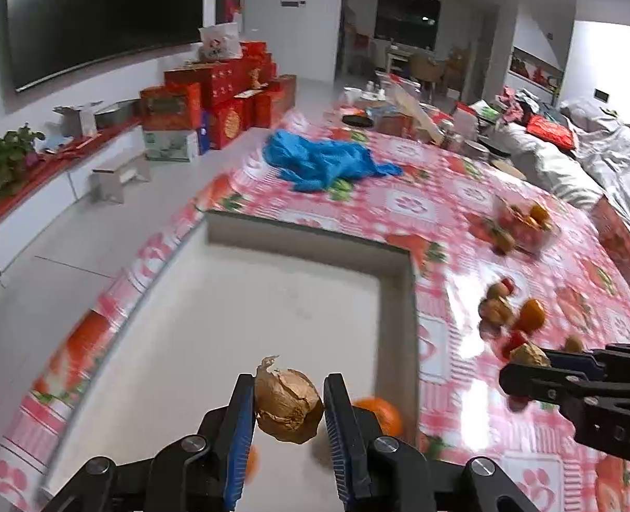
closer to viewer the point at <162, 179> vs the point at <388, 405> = the point at <388, 405>
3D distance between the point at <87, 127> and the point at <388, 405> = 1914 mm
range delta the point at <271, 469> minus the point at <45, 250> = -897 mm
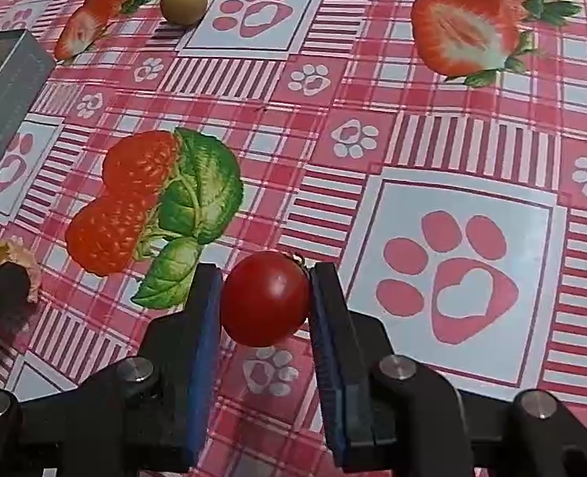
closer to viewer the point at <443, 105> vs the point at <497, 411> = the point at <497, 411>
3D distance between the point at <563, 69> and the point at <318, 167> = 112 mm
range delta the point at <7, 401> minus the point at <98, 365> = -111 mm
